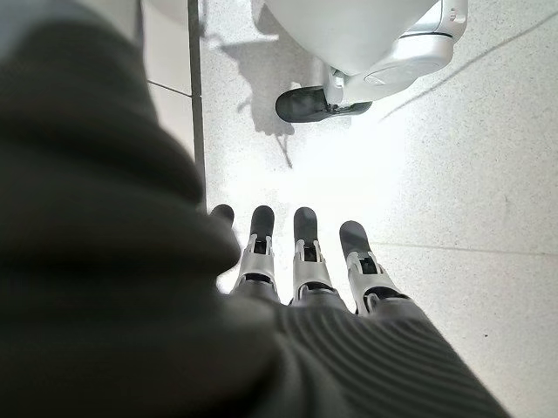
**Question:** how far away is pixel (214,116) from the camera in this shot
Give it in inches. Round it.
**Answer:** 21 inches.

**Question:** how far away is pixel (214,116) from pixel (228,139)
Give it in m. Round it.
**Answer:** 0.06 meters.

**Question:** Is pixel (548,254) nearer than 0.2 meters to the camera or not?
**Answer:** Nope.

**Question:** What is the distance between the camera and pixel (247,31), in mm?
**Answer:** 492 millimeters.

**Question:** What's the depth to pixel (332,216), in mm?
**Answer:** 548 millimeters.

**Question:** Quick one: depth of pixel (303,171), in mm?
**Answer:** 537 millimeters.

